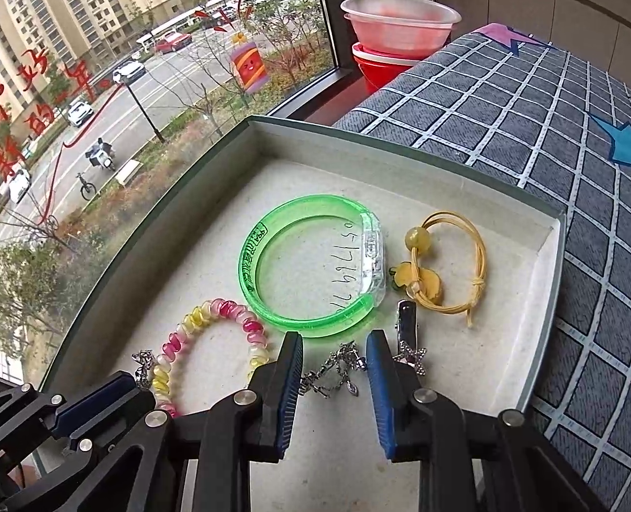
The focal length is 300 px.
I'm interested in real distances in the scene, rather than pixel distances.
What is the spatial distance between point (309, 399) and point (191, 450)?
64 mm

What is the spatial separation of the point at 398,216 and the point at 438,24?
2.817ft

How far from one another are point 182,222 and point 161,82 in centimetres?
66.9

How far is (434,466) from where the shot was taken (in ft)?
0.157

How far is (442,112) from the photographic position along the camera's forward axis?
0.207 m

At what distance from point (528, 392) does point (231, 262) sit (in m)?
0.158

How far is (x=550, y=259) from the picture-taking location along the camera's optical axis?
0.349 ft

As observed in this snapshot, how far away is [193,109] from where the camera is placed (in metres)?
0.713

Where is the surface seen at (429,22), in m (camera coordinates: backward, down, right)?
(-0.611, -0.672, 0.310)

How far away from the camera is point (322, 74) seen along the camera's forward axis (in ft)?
3.343

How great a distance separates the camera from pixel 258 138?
201 millimetres

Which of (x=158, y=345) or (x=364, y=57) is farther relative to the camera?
(x=364, y=57)

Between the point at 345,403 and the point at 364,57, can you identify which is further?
the point at 364,57

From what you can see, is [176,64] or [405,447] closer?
[405,447]

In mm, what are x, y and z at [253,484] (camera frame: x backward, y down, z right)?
(-102, 101, -29)

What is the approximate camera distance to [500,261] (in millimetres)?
132

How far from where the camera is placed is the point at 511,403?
0.081 m
